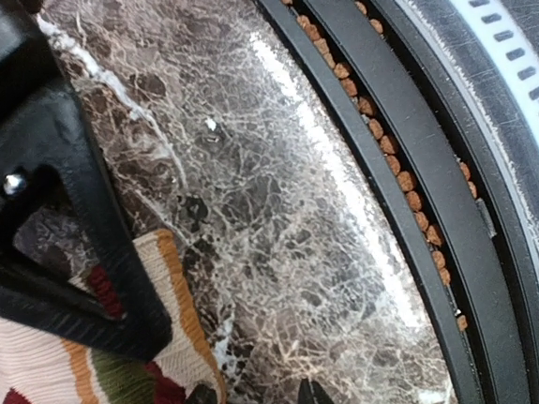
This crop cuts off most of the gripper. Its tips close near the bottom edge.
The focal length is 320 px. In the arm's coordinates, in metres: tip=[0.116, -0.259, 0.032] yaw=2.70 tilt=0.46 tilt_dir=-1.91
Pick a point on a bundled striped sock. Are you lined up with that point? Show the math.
Bundled striped sock: at (38, 391)
Going straight down, the gripper lands at: (261, 370)
Error right in the image ≈ -0.105 m
Error up in the image ≈ -0.022 m
Image right, in the arm's axes = (cos(yaw), sin(yaw)) = (cos(2.70), sin(2.70)) = (-0.904, 0.427)
Image up, in the arm's axes = (-sin(yaw), cos(yaw)) = (-0.427, -0.904)
Move = error right · image right + error up · image up = -0.105 · (-0.904, 0.427) + (-0.022) · (-0.427, -0.904) = (0.104, -0.025) m
New position = tip + move = (0.116, -0.259) + (0.104, -0.025) = (0.220, -0.284) m
Distance to move = √(0.104² + (-0.025)²) = 0.107 m
Lined up (within 0.02 m)? 0.107 ≥ 0.02, so no
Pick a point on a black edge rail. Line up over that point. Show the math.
Black edge rail: at (362, 142)
Going straight down, the gripper lands at: (261, 370)
Error right in the image ≈ 0.039 m
Error up in the image ≈ 0.085 m
Image right, in the arm's axes = (cos(yaw), sin(yaw)) = (cos(2.70), sin(2.70)) = (-0.904, 0.427)
Image up, in the arm's axes = (-sin(yaw), cos(yaw)) = (-0.427, -0.904)
Move = error right · image right + error up · image up = 0.039 · (-0.904, 0.427) + 0.085 · (-0.427, -0.904) = (-0.072, -0.060) m
New position = tip + move = (0.116, -0.259) + (-0.072, -0.060) = (0.044, -0.319) m
Distance to move = √((-0.072)² + (-0.060)²) = 0.094 m
Lined up to begin with (within 0.02 m)? 0.094 ≥ 0.02, so no
